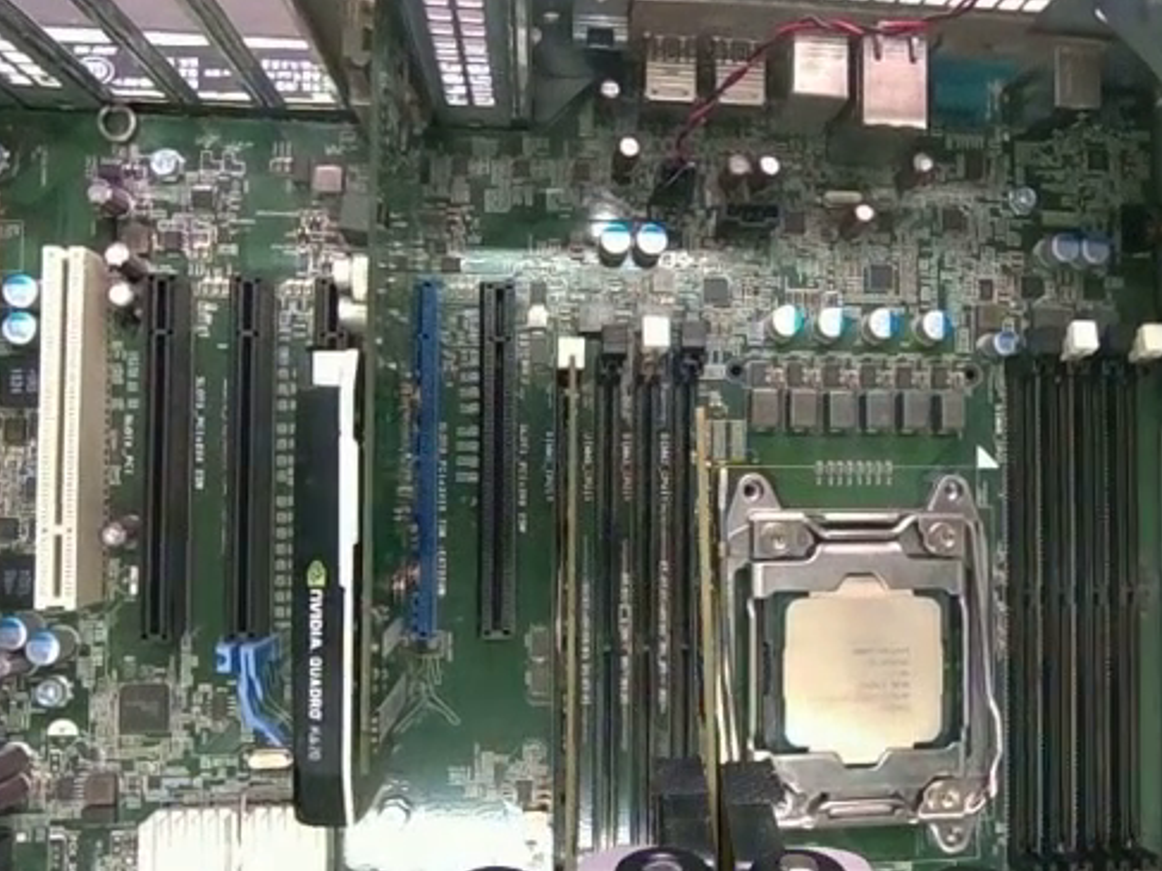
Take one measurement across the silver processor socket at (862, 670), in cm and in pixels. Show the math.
Physical size ≈ 8.3 cm
Edges: (861, 823), (864, 510)
Size in pixels = √((864 - 861)² + (823 - 510)²) = 313 px
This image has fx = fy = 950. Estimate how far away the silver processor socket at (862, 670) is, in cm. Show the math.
Distance = focal length · physical size / size in pixels = 950 · 8.3 / 313 = 25.2 cm
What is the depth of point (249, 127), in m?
0.241
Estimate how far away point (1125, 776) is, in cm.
26.0
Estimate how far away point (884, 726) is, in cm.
24.9
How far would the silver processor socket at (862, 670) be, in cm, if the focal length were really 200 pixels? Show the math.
Distance = focal length · physical size / size in pixels = 200 · 8.3 / 313 = 5.3 cm
